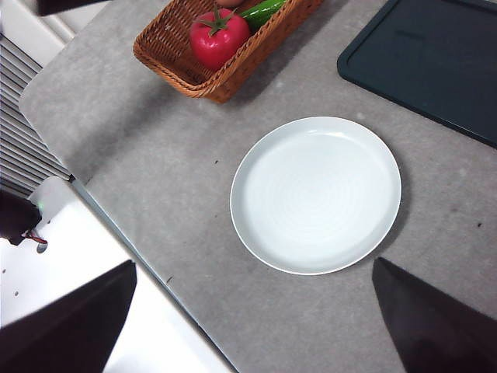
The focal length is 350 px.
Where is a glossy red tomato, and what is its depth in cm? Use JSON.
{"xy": [218, 40], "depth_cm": 46.0}
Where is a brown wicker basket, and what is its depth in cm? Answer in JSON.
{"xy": [179, 65], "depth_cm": 55.8}
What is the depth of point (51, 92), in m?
0.665
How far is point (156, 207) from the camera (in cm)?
46.6
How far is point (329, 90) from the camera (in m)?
0.446
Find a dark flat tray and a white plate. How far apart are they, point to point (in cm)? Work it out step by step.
Dark flat tray: at (423, 63), depth ≈ 41.0 cm
White plate: at (314, 195), depth ≈ 39.1 cm
Difference in the image plane ≈ 20.0 cm
Depth difference = 41.0 − 39.1 = 1.9 cm
Straight-line distance = √(difference in the image plane² + depth difference²) = √(20.0² + 1.9²) = 20.1 cm
